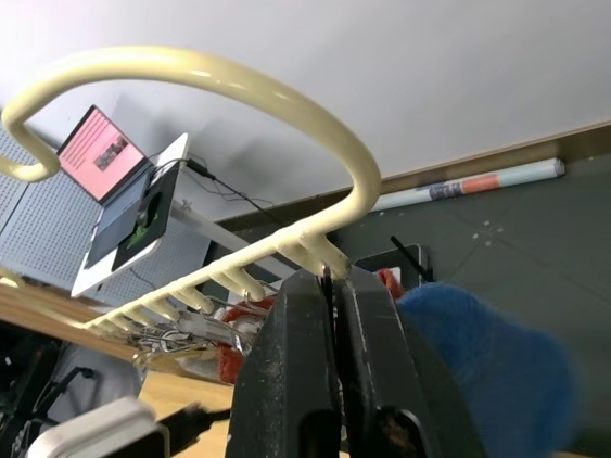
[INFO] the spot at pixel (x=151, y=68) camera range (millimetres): 68
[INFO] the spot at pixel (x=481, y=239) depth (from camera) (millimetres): 1116
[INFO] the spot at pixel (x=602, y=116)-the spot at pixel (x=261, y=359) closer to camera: spot at pixel (x=261, y=359)
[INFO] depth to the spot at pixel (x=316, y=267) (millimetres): 97
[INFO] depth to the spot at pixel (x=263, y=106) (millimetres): 73
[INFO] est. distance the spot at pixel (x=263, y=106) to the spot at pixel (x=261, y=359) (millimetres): 42
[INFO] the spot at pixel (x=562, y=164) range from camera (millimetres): 1049
